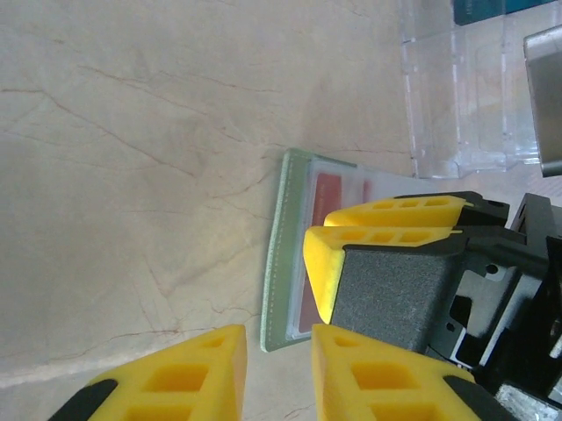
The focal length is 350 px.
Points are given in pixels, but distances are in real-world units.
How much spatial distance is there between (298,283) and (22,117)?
0.135 metres

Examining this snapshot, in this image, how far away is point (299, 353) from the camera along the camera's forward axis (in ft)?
0.657

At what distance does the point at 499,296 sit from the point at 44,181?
14.8cm

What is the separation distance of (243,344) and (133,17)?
120 mm

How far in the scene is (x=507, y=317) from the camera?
101 millimetres

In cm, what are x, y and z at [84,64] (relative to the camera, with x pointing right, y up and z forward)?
(-6.6, 5.1, 11.7)

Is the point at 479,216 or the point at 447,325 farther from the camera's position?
the point at 479,216

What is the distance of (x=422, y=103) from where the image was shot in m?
0.260

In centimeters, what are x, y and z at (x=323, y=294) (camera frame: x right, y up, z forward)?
(1.8, -3.2, 13.3)

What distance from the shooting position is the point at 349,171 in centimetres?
20.9

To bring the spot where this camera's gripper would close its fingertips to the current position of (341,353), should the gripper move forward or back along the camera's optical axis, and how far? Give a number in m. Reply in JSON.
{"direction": "back", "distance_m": 0.020}

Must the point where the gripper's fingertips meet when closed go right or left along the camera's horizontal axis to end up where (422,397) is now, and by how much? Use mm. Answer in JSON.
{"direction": "right", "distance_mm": 24}

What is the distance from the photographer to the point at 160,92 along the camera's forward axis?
13.5 centimetres

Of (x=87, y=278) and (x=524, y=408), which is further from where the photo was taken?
(x=87, y=278)

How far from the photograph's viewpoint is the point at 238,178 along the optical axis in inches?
6.37

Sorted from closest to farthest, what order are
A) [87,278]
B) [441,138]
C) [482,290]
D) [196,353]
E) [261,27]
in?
[196,353], [482,290], [87,278], [261,27], [441,138]

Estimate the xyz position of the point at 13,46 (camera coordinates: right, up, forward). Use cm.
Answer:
(-8.1, 5.1, 10.5)

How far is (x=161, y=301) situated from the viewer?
143 millimetres

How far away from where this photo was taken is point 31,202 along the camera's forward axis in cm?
11.1

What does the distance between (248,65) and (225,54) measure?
0.041ft

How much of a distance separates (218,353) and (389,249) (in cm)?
6.8

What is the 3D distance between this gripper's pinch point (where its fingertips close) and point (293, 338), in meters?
0.096

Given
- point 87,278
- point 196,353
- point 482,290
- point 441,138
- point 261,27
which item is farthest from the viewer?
point 441,138

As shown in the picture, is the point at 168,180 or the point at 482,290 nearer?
the point at 482,290

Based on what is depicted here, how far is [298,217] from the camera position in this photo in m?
0.178

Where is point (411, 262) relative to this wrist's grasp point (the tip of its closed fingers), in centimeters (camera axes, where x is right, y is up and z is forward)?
(4.2, 1.9, 1.5)

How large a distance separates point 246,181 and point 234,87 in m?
0.043
